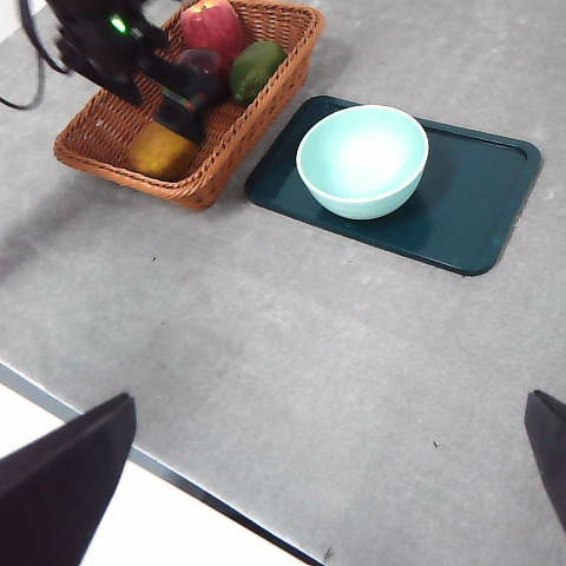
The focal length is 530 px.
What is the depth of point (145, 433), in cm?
43.5
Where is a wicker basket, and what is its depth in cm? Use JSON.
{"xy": [93, 142], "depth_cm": 58.0}
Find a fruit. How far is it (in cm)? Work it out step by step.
Pixel: (258, 61)
Edge pixels: (233, 94), (273, 42)
Size in pixels = sqrt((273 - 233)^2 + (94 - 42)^2) = 66 px
Actual size: about 7.3 cm
Depth = focal length * actual size / size in pixels = 530 * 7.3 / 66 = 58.6 cm
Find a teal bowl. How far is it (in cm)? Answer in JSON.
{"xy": [361, 158], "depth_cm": 53.1}
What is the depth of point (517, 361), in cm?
41.9
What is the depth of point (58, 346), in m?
0.494
